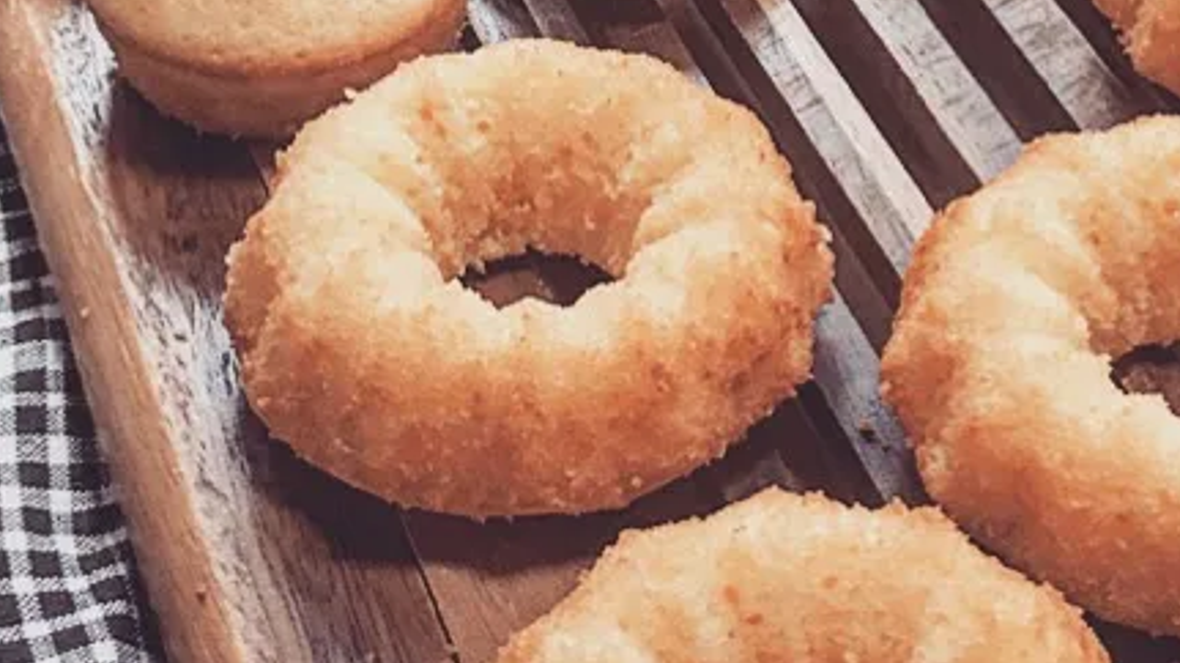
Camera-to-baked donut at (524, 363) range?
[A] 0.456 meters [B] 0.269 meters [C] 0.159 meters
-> A
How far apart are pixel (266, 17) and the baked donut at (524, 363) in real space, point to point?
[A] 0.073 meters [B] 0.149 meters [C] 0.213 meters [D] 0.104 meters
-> A
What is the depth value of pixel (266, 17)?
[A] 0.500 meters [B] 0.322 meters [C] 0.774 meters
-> A
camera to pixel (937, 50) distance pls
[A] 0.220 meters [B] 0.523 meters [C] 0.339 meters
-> B
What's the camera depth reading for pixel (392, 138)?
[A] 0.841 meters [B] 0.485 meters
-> B
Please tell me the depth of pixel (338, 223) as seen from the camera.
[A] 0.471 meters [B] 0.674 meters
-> A
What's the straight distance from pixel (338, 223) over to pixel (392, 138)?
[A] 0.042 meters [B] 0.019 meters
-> B
